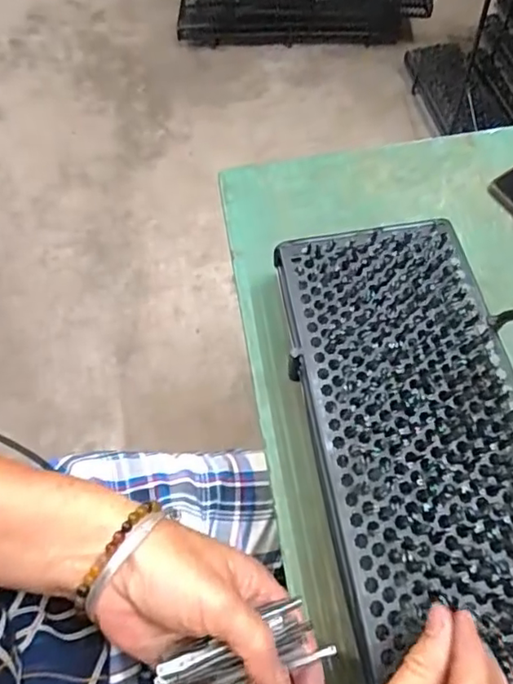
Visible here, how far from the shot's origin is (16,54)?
1.561 meters

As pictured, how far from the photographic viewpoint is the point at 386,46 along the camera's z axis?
145.0cm

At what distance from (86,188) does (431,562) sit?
1179 mm

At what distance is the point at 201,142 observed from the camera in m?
1.356

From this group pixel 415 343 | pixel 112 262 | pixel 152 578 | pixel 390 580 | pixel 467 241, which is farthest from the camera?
pixel 112 262

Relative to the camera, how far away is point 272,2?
1.408 meters

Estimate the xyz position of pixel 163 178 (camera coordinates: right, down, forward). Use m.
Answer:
(-0.212, -0.383, 1.243)

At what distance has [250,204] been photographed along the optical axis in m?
0.526

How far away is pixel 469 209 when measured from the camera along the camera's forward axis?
51.1 cm

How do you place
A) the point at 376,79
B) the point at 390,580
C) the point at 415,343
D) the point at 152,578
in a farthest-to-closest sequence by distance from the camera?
the point at 376,79, the point at 415,343, the point at 390,580, the point at 152,578

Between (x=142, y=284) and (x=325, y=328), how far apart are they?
0.873m

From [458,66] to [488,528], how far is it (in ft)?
4.383

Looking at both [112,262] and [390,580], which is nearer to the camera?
[390,580]

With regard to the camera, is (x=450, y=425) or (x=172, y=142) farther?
(x=172, y=142)

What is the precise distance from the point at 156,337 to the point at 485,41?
1.093m

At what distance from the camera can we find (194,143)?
53.27 inches

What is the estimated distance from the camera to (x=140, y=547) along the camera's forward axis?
0.979 ft

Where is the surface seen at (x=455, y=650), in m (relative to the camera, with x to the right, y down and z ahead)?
(0.093, 0.140, 0.267)

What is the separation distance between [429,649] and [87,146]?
143.3cm

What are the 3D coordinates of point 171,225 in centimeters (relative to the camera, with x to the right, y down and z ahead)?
(-18.8, -26.8, 122.8)

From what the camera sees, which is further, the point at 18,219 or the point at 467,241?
the point at 18,219

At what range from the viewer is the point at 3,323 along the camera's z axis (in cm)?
125.0

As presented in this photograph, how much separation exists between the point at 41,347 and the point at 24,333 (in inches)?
2.42
